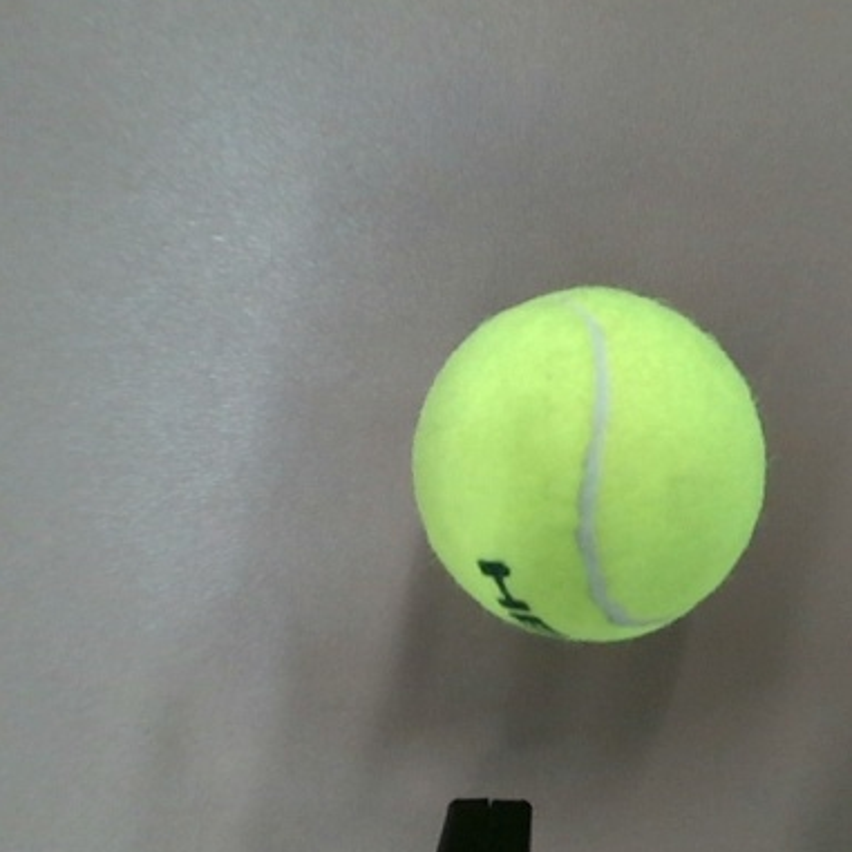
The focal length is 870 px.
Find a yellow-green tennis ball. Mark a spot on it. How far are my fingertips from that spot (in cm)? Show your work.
Where the fingertips would meet: at (487, 849), depth ≈ 16.4 cm
Yellow-green tennis ball: at (591, 457), depth ≈ 12.2 cm
Ahead = object depth - fingertip depth = 12.2 - 16.4 = -4.2 cm
Right of the fingertips ≈ 1.7 cm
Down from the fingertips ≈ -7.1 cm
Total distance = sqrt(ahead^2 + right^2 + down^2) = sqrt((-4.2)^2 + 1.7^2 + (-7.1)^2) = 8.4 cm
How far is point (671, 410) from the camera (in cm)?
12.4
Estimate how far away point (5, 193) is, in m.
0.154
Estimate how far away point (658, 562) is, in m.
0.128
